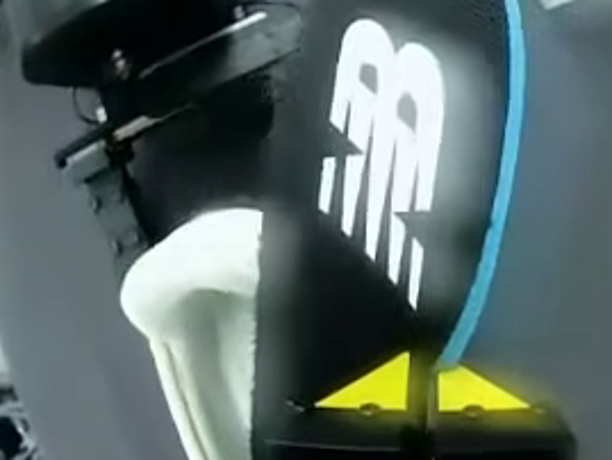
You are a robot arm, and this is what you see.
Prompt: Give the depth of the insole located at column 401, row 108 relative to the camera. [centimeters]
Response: 11.0 centimeters

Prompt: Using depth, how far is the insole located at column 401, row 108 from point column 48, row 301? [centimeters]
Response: 24.3 centimeters

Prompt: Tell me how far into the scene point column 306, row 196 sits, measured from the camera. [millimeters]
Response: 122 millimeters

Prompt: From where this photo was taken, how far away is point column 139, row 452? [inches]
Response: 9.2 inches

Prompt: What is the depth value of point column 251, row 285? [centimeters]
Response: 12.8 centimeters

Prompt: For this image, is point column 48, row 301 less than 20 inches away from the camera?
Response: yep

